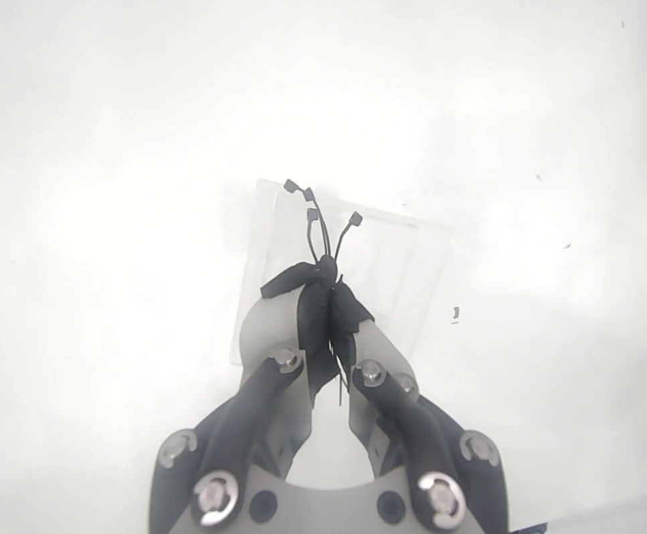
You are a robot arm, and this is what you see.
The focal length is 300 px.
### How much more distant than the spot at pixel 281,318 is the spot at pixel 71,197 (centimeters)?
7.1 centimeters

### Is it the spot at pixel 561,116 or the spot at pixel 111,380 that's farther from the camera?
The spot at pixel 111,380

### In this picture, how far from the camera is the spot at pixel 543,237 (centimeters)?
18.2 centimeters

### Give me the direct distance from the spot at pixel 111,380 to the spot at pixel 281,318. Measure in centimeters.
17.0 centimeters

